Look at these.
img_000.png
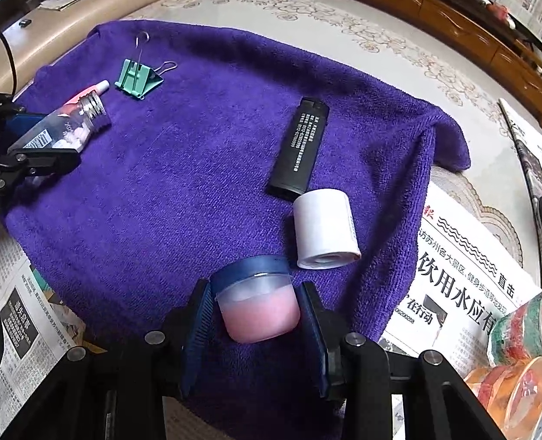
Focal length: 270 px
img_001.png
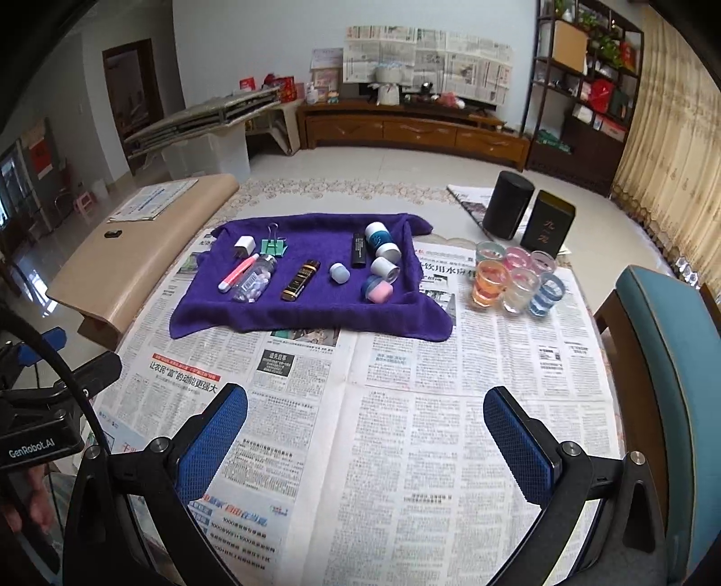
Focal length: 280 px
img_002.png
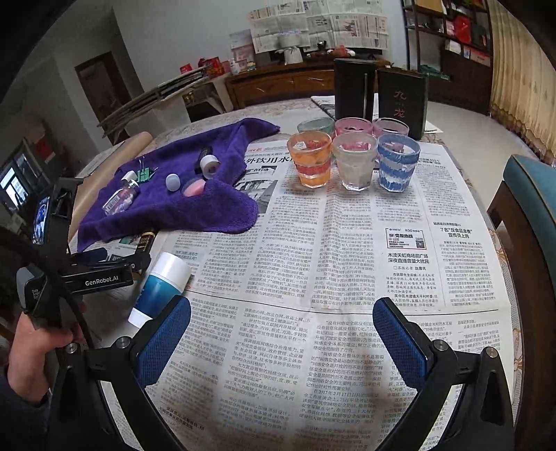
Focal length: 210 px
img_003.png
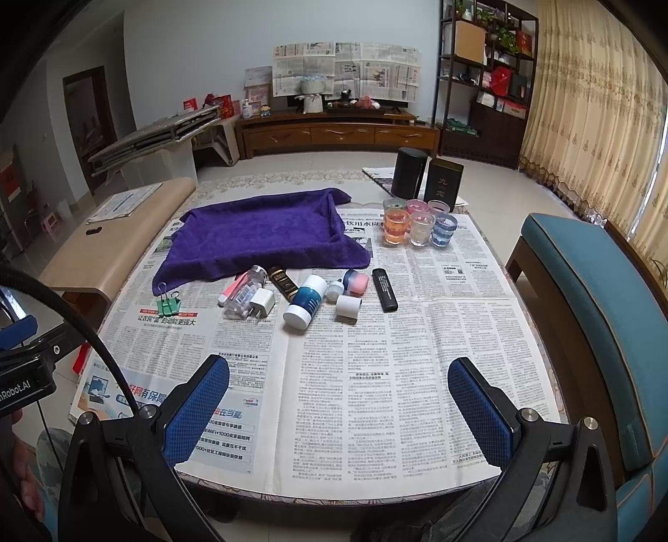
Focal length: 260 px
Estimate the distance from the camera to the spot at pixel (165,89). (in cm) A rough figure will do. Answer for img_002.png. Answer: 102
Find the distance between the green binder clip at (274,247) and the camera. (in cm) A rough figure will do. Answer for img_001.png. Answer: 43
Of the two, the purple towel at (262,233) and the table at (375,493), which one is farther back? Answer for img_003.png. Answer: purple towel
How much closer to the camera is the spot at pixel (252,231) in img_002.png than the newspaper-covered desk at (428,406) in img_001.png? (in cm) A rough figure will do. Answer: 7
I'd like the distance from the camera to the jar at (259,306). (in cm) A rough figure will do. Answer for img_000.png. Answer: 10
